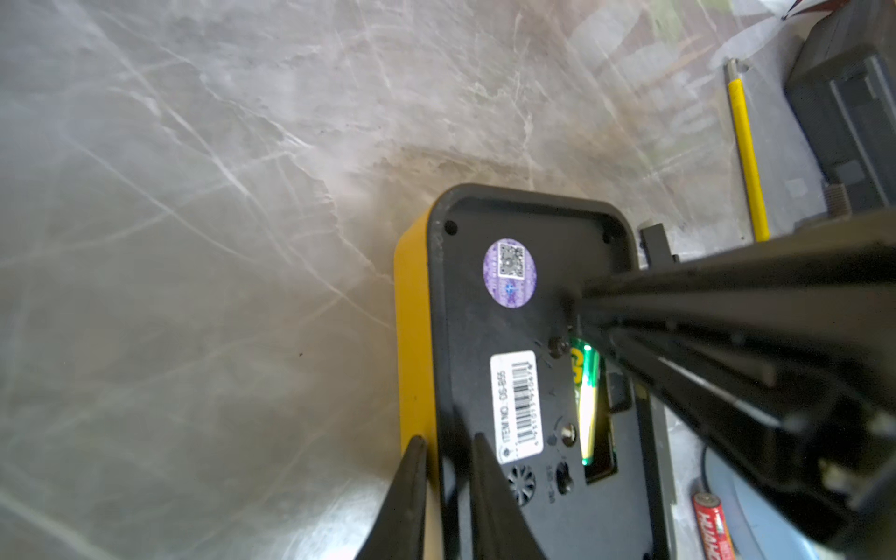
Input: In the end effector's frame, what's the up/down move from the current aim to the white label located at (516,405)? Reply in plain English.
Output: In the gripper's frame, the white label located at (516,405) sits relative to its pointing line, up or down, at 3 millimeters up.
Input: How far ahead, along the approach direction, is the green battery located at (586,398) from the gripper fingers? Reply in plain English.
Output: The along-axis distance from the fingertips to the green battery located at (586,398) works out to 26 millimeters.
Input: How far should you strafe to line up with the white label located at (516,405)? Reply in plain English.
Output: With respect to the gripper tips, the lateral displacement of the white label located at (516,405) is 24 millimeters right.
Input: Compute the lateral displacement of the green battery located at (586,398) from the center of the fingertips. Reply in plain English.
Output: With respect to the gripper tips, the lateral displacement of the green battery located at (586,398) is 54 millimeters right.
